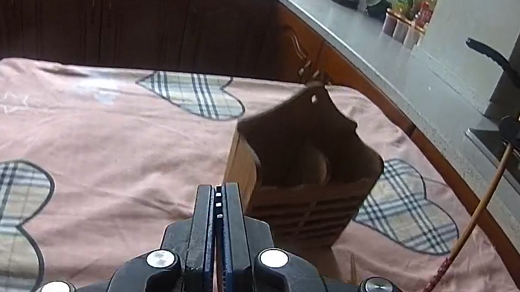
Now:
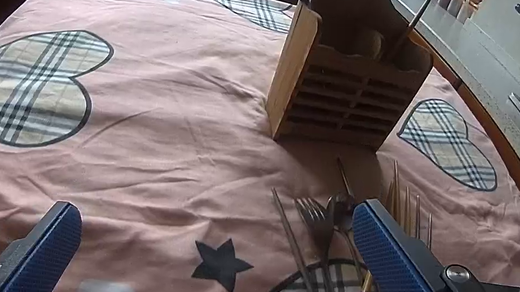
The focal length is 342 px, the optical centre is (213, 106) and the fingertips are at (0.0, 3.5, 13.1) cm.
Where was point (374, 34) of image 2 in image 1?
[318, 157]
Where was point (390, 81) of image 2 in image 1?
[338, 196]
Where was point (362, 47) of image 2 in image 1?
[307, 174]
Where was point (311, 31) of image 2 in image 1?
[251, 174]
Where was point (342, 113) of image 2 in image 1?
[292, 232]
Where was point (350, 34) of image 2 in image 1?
[293, 155]
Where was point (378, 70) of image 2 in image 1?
[325, 192]
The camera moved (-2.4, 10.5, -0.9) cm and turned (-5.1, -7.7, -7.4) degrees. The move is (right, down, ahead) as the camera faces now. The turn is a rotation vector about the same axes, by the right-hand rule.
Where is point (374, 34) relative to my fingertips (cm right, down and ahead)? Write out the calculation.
Same point in image 1: (318, 157)
Lens distortion: too large to triangulate
Depth ≈ 29.9 cm
Right of the camera ≈ 15.6 cm
Down from the camera ≈ -7.0 cm
From the fingertips = (right, down, depth) − fingertips = (15.6, -7.0, 29.9) − (0.0, 3.5, 13.1) = (15.6, -10.5, 16.8) cm
Would closing now pinch that exact spot? no
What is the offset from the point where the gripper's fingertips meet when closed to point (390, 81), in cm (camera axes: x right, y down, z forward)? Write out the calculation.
Same point in image 1: (338, 196)
Lens distortion: too large to triangulate
Depth ≈ 31.0 cm
Right of the camera ≈ 17.8 cm
Down from the camera ≈ -2.6 cm
From the fingertips = (right, down, depth) − fingertips = (17.8, -2.6, 31.0) − (0.0, 3.5, 13.1) = (17.8, -6.1, 17.9) cm
Would closing now pinch that exact spot? no
